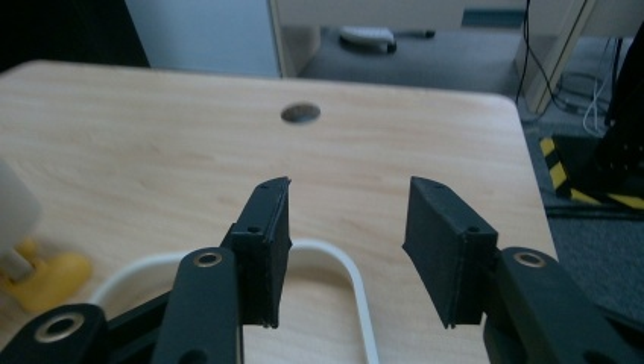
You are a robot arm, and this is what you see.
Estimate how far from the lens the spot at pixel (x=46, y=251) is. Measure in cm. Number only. 27
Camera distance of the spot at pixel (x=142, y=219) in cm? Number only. 29
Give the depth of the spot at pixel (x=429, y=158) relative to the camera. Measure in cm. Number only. 33
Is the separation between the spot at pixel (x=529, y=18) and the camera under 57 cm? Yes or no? No.
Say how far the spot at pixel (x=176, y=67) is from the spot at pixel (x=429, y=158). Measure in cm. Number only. 180
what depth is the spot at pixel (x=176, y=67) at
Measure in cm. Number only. 178
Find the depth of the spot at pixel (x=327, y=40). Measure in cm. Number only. 210
